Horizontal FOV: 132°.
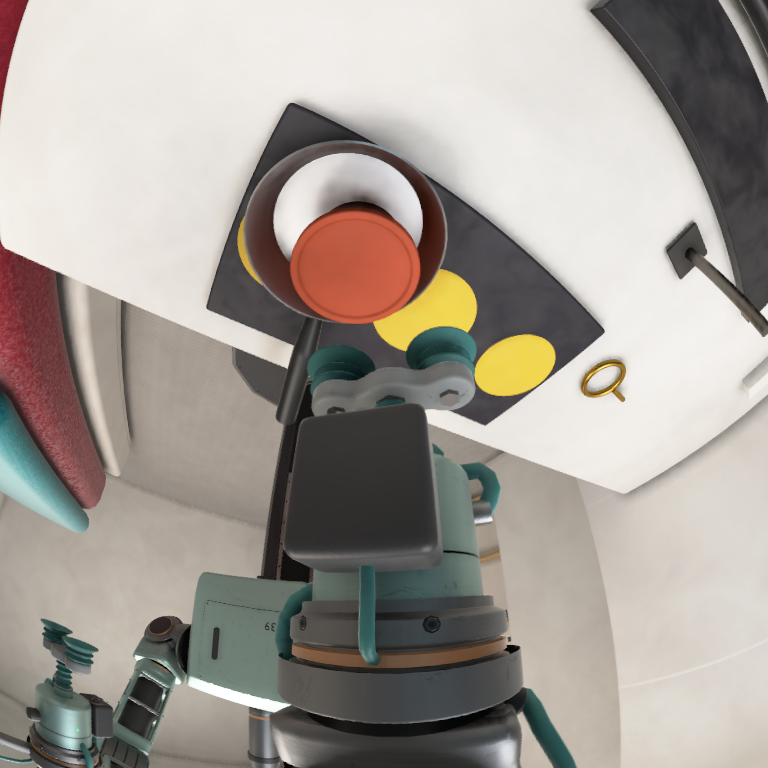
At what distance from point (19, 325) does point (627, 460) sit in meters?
1.576

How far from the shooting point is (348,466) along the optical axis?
69mm

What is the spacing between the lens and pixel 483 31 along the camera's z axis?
134 millimetres

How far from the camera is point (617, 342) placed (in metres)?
0.361

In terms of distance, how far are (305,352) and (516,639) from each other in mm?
1904

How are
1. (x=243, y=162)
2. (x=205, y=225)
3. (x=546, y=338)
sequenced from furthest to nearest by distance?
(x=546, y=338)
(x=205, y=225)
(x=243, y=162)

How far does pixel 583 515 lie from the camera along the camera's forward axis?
1.356 m

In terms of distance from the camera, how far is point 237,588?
50.2 centimetres

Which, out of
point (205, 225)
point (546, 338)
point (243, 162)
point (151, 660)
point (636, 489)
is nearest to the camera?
point (243, 162)

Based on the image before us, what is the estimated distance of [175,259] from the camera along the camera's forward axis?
27.1cm

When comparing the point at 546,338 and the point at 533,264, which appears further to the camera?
the point at 546,338

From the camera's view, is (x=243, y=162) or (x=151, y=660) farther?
(x=151, y=660)

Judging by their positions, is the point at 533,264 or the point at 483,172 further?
the point at 533,264

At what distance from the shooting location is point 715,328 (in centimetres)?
33.0

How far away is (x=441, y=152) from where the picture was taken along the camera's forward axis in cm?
21.4

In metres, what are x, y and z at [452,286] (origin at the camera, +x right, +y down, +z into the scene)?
(0.064, -0.091, 0.295)

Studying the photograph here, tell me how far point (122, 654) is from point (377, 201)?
365.4 centimetres

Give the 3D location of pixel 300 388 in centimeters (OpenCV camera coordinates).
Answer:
(-7.9, 0.4, 30.9)

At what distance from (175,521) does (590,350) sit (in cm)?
357.4

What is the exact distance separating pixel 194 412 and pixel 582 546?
217.5 cm

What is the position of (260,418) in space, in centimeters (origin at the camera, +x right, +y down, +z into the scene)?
(-67.0, 18.7, 171.2)

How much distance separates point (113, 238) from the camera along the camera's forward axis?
240 mm

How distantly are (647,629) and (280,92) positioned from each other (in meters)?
1.311
